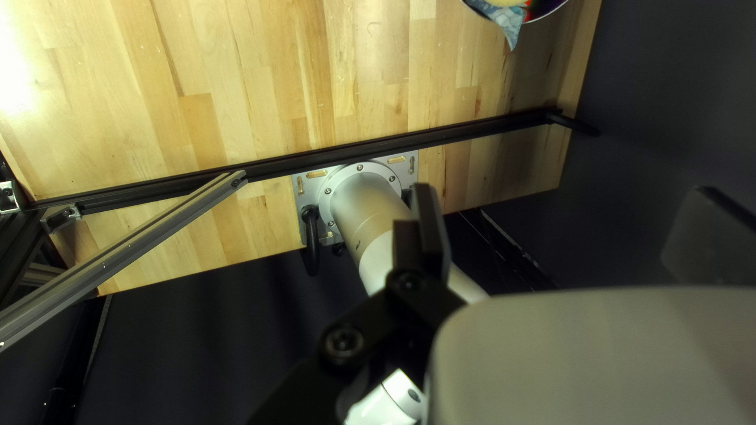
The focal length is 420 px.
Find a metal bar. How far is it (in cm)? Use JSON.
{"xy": [135, 194], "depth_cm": 49.7}
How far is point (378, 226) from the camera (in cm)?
45.6
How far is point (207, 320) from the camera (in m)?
0.80
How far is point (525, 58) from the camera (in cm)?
59.5
